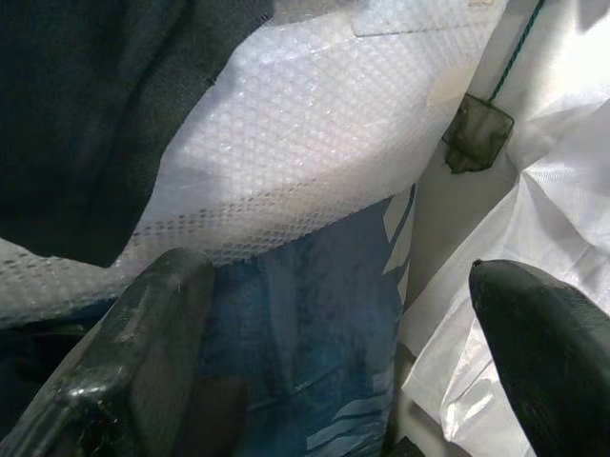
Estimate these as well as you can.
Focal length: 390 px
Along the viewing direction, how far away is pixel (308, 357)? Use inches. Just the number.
16.9
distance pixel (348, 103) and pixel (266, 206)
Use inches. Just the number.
3.6
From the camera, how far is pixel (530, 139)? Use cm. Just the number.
47.7
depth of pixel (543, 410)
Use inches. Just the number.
2.8
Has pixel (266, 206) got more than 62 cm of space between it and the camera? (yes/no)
No
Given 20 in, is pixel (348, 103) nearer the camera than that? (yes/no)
Yes
